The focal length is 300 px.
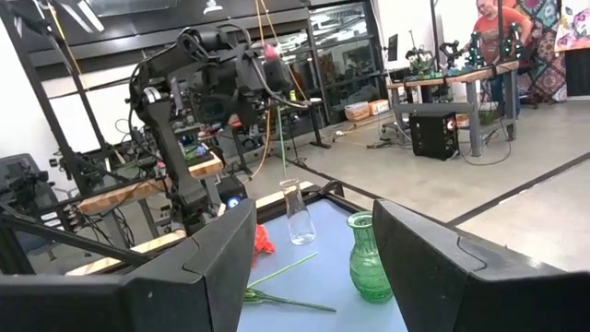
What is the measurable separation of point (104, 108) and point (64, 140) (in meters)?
3.048

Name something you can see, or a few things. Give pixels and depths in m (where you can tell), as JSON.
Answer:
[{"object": "pink-red tulip bud", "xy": [272, 51]}, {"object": "clear glass vase", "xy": [293, 212]}, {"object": "person", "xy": [489, 25], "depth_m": 3.386}]

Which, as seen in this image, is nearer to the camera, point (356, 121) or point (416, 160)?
point (416, 160)

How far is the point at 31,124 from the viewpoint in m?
2.894

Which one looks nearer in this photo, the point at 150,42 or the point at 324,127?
the point at 150,42

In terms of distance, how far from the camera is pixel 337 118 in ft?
18.739

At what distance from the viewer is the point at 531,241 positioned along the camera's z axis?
67.31 inches

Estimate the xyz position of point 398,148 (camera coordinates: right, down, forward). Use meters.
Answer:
(1.382, -0.199, 3.941)

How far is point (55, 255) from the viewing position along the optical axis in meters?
2.855

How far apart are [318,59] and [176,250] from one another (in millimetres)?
5603

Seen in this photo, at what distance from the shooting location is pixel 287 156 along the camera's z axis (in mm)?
4847

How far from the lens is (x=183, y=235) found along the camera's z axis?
0.819m

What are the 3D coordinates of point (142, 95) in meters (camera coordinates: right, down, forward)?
(-0.339, -0.152, 0.670)

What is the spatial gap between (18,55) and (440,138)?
131.72 inches

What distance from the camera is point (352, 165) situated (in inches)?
145.42

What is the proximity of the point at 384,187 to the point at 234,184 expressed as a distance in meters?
1.429

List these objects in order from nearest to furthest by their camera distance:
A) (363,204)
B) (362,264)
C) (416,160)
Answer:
1. (362,264)
2. (363,204)
3. (416,160)

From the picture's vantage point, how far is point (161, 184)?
1.657 m
